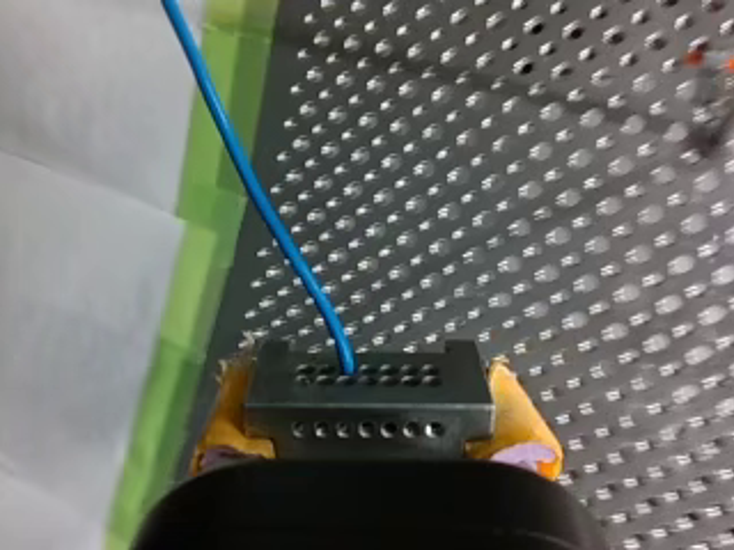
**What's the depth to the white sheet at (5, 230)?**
52.1 centimetres

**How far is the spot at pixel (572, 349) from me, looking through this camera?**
36.1 centimetres

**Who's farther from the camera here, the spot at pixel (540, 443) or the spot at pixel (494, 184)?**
the spot at pixel (494, 184)

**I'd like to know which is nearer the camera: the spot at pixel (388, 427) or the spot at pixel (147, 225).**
the spot at pixel (388, 427)

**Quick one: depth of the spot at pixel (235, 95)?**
43.2 centimetres

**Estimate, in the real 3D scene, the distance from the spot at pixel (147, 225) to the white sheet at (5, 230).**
13.6 centimetres

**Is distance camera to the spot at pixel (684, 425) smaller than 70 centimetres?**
yes

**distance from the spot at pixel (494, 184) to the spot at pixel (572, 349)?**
9.6 centimetres

